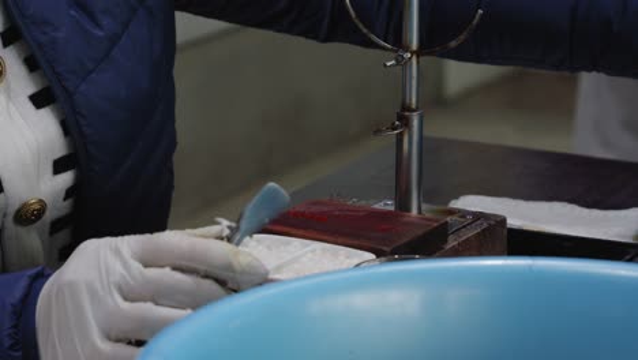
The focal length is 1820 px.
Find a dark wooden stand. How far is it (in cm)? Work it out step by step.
Pixel: (397, 231)
Opposite edges: (271, 222), (506, 239)
Apparent size = sqrt((506 - 271)**2 + (239 - 222)**2) = 236 px
Physical size ~ 17.4 cm
Distance from the camera = focal length * physical size / apparent size = 1820 * 17.4 / 236 = 134.2 cm
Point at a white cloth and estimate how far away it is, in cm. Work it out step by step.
Pixel: (300, 255)
Opposite edges: (240, 247), (374, 258)
Apparent size = sqrt((374 - 240)**2 + (258 - 247)**2) = 134 px
Physical size ~ 9.3 cm
Distance from the camera = focal length * physical size / apparent size = 1820 * 9.3 / 134 = 126.3 cm
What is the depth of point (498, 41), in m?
1.695
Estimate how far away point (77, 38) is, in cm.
154.3
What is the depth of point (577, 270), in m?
0.971
